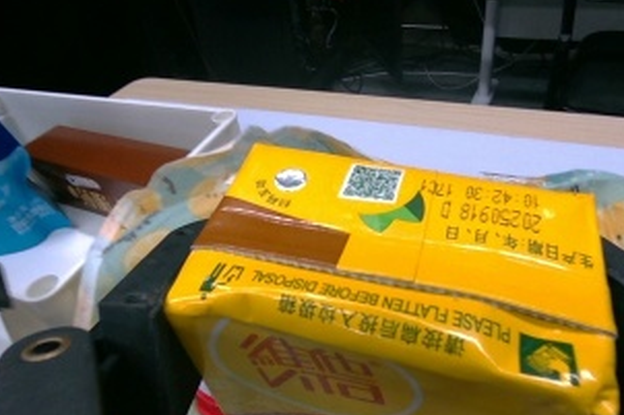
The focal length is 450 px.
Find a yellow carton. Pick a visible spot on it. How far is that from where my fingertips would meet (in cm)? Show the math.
Where the fingertips would meet: pixel (378, 244), depth ≈ 11.2 cm
Yellow carton: pixel (389, 316), depth ≈ 6.3 cm
Forward = object depth - fingertip depth = 6.3 - 11.2 = -4.9 cm
Right of the fingertips ≈ -0.2 cm
Down from the fingertips ≈ 0.7 cm
Distance = √(forward² + right² + down²) = √((-4.9)² + (-0.2)² + 0.7²) = 5.0 cm
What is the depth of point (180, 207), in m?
0.240
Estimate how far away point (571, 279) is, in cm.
6.8
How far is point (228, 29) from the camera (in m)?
1.533
